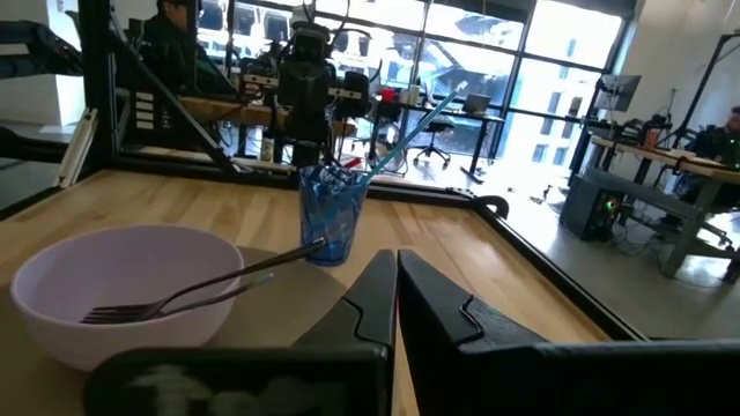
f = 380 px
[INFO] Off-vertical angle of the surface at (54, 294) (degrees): 20
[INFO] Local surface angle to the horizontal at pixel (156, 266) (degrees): 62
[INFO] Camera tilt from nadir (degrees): 70
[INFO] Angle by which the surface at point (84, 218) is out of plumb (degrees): 90
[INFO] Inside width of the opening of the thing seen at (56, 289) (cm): 14.2
